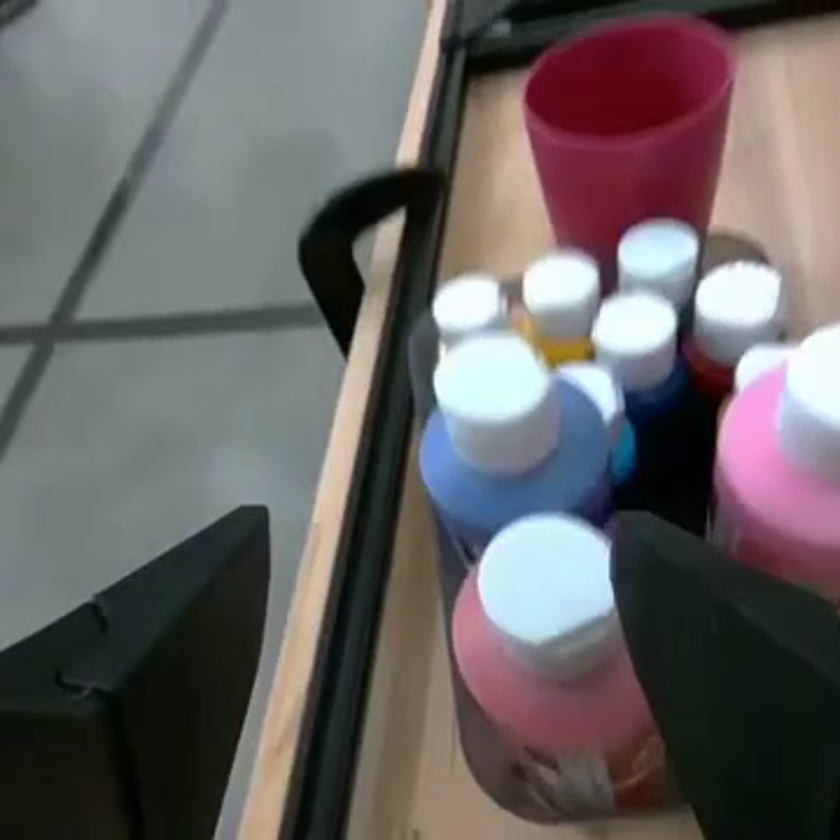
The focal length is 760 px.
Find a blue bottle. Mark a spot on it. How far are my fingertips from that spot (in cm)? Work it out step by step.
Where the fingertips would meet: at (445, 559), depth ~ 11.0 cm
Blue bottle: at (514, 456), depth ~ 17.2 cm
Ahead = object depth - fingertip depth = 17.2 - 11.0 = 6.2 cm
Right of the fingertips ~ 2.1 cm
Down from the fingertips ~ -1.2 cm
Straight-line distance = sqrt(ahead**2 + right**2 + down**2) = sqrt(6.2**2 + 2.1**2 + (-1.2)**2) = 6.7 cm
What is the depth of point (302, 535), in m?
1.373
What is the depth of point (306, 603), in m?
0.334
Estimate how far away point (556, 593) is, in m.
0.141
